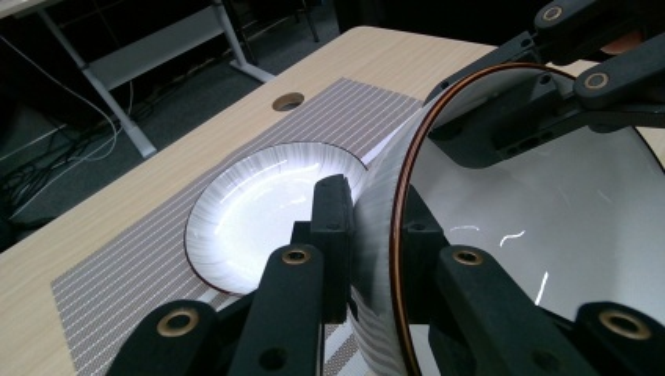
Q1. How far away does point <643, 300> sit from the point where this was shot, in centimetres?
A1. Around 11.7 cm.

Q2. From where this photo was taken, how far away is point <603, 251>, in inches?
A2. Around 4.9 in.

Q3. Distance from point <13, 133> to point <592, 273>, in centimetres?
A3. Around 240.8 cm.

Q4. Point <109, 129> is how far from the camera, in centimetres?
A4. Around 192.4 cm.

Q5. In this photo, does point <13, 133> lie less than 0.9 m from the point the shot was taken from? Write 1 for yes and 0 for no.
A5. 0

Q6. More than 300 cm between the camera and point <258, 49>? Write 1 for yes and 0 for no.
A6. 0

